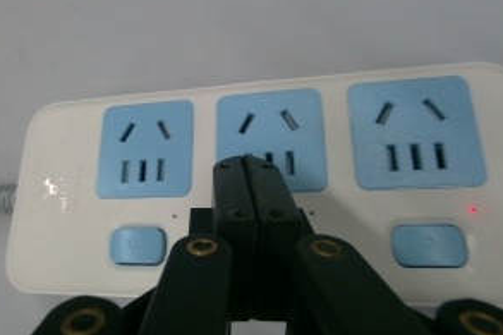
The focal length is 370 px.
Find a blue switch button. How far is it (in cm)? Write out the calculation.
Pixel: (428, 244)
Edges: (430, 224), (430, 267)
Size in the image = 267 − 224 = 43 px
Real size ≈ 1.1 cm
Distance from the camera = focal length × real size ÷ size in the image = 370 × 1.1 ÷ 43 = 9.5 cm
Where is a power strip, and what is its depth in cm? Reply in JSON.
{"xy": [406, 150], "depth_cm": 10.8}
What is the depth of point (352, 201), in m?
0.11
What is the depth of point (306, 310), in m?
0.07
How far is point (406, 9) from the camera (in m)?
0.15
